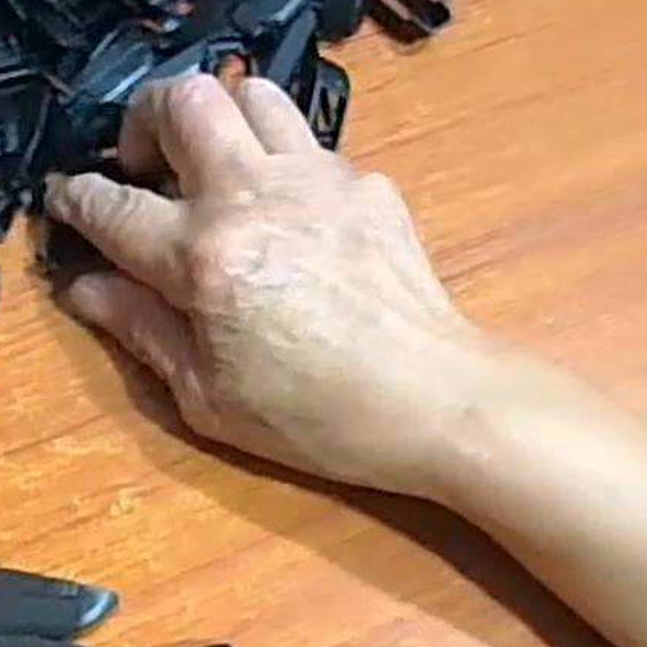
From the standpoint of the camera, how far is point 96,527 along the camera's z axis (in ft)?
1.110

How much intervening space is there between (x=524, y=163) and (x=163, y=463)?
178 mm

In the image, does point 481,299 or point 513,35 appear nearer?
point 481,299

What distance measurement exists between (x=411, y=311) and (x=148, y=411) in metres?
0.091

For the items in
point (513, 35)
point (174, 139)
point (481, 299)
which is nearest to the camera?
point (174, 139)

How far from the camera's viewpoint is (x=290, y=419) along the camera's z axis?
31.9 cm

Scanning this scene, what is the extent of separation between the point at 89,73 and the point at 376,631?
215mm

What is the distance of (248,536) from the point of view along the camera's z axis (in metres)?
0.344

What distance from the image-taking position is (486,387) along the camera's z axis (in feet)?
1.064

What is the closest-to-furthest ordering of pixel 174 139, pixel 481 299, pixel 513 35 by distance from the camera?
pixel 174 139, pixel 481 299, pixel 513 35

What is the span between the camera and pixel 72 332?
0.369 metres

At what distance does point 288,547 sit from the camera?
1.124ft

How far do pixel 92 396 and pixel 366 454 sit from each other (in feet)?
0.313

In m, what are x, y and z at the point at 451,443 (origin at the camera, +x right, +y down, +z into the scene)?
(0.034, 0.033, 0.314)

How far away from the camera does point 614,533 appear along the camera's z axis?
31.0 centimetres

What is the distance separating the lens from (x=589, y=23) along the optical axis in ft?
1.522

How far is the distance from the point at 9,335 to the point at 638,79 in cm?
25.9

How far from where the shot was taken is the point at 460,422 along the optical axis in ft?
1.031

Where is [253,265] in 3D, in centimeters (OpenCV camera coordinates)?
(-2.0, -1.6, 31.9)

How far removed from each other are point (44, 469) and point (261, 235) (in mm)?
100

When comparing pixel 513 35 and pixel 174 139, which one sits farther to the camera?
pixel 513 35

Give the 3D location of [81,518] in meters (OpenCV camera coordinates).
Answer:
(-0.073, 0.059, 0.339)
